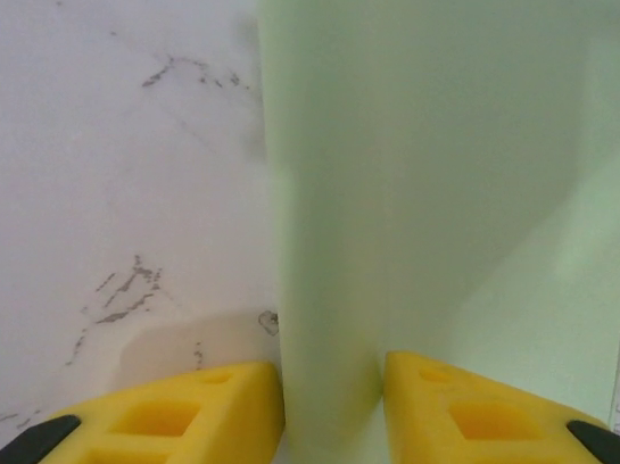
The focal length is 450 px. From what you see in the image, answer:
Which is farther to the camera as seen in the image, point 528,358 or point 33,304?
point 528,358

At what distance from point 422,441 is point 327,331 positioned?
1.16 inches

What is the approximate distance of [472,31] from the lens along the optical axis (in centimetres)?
8.3

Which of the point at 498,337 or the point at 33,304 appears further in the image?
the point at 498,337

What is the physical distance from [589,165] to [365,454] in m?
0.081

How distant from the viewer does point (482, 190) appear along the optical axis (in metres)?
0.092

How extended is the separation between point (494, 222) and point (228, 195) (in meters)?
0.057

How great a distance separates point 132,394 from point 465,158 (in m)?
0.075

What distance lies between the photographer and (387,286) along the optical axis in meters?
0.091

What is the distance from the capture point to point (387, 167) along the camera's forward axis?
85 millimetres

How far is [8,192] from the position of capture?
69mm

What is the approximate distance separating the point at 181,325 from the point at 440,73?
6.7cm

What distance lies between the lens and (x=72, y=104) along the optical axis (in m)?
0.069

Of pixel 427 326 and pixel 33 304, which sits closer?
pixel 33 304

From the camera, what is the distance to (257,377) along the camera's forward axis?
0.082 m

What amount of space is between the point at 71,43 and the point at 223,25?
0.023m

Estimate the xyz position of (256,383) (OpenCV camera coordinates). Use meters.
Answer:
(-0.010, 0.028, 0.081)

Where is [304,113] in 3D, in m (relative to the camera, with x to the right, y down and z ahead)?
(-0.001, -0.021, 0.077)

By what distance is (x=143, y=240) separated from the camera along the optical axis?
7.6cm

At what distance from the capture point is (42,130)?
0.224 feet

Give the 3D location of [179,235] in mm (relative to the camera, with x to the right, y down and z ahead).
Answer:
(-23, 1, 77)
